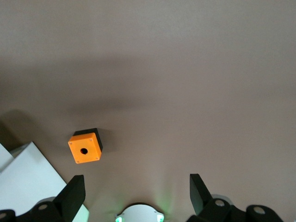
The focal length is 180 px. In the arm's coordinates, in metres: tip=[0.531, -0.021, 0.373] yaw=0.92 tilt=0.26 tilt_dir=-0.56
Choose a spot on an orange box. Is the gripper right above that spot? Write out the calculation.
Orange box: pixel (85, 147)
Spot straight below the gripper: (140, 84)
Gap right in the image ≈ -0.164 m
Gap up in the image ≈ -0.166 m
Image right, in the arm's axes = (cos(yaw), sin(yaw)) = (cos(0.92), sin(0.92)) = (0.606, 0.796)
Image up, in the arm's axes = (-sin(yaw), cos(yaw)) = (-0.796, 0.606)
Move = gap right × image right + gap up × image up = -0.164 × (0.606, 0.796) + (-0.166) × (-0.796, 0.606) = (0.033, -0.231) m
New position = tip + move = (0.531, -0.021) + (0.033, -0.231) = (0.564, -0.252) m
Length of the move = √(0.033² + (-0.231)²) = 0.233 m
Lined up (within 0.02 m)? 0.233 ≥ 0.02, so no
